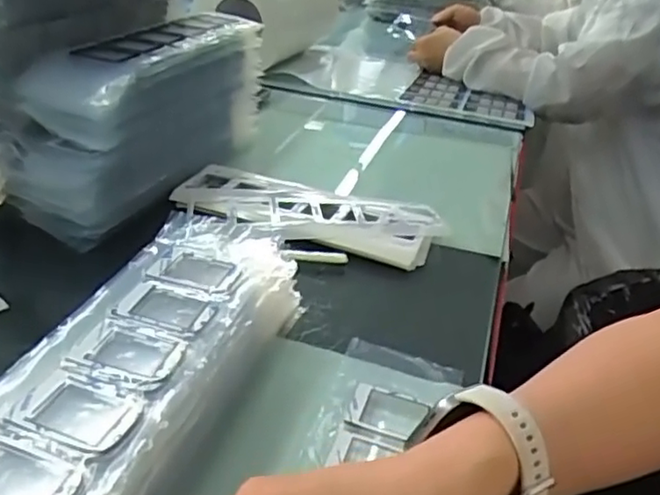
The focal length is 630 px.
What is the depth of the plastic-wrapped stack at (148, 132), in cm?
62.0
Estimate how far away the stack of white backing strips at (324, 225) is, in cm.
57.9
